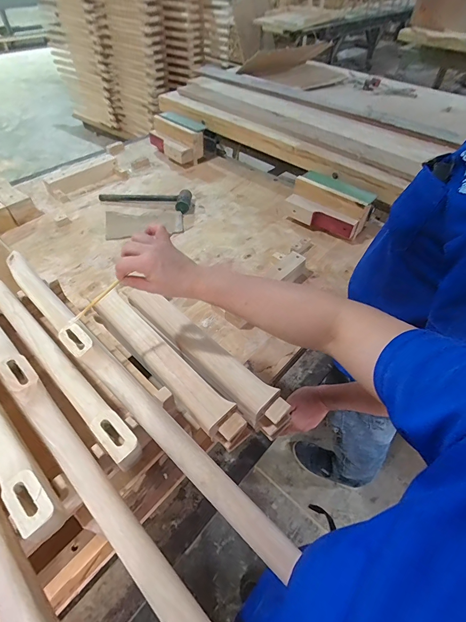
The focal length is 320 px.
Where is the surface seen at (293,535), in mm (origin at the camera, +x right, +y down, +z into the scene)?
(220, 818, 1167)

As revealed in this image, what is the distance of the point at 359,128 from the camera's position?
1265 millimetres

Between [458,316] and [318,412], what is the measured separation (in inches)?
13.36

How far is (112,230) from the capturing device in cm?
102.0

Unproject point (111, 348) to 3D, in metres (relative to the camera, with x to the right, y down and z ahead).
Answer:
(-0.207, 0.063, 0.547)

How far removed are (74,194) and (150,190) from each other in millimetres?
273

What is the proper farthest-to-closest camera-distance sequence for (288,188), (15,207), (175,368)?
(288,188), (15,207), (175,368)

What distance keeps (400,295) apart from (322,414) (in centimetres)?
28.2

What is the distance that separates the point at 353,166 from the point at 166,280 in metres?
0.875

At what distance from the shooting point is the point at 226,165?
4.360ft

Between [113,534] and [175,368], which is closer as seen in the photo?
[113,534]

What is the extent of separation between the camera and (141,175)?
1264 millimetres

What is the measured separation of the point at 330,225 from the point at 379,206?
0.164m

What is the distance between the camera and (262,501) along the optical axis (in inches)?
48.21

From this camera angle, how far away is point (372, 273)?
0.575m

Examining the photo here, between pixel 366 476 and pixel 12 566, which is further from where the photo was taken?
pixel 366 476

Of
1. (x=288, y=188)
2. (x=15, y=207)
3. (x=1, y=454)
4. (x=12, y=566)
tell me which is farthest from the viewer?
(x=288, y=188)

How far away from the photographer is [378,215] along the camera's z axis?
3.599ft

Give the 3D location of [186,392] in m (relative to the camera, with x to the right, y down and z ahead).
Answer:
(-0.073, 0.129, 0.504)

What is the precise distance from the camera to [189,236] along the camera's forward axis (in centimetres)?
103.6

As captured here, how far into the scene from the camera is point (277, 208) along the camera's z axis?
1113 millimetres

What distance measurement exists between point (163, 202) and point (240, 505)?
3.323ft

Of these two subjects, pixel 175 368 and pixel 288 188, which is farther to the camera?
pixel 288 188
